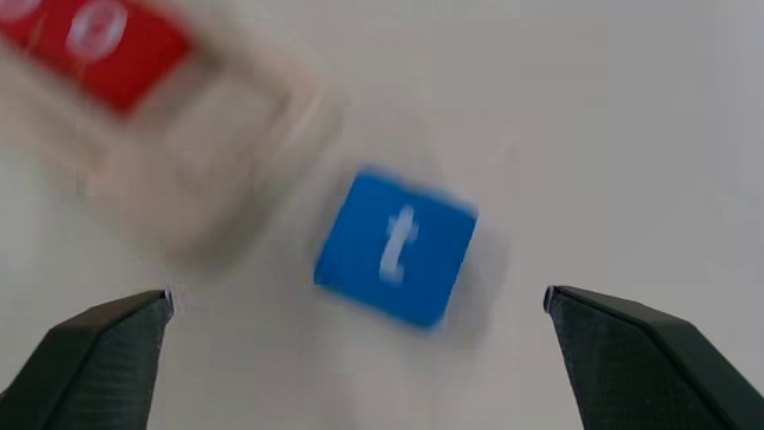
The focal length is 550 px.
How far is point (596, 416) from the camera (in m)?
0.09
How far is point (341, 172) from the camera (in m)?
0.17
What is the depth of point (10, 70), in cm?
16.3
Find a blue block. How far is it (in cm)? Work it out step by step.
Location: (393, 254)
Opposite edges: (336, 221), (457, 272)
Apparent span = sqrt((457 - 336)**2 + (272 - 221)**2) = 131 px
True span ~ 3.5 cm
Depth = focal length * true span / apparent span = 550 * 3.5 / 131 = 14.7 cm
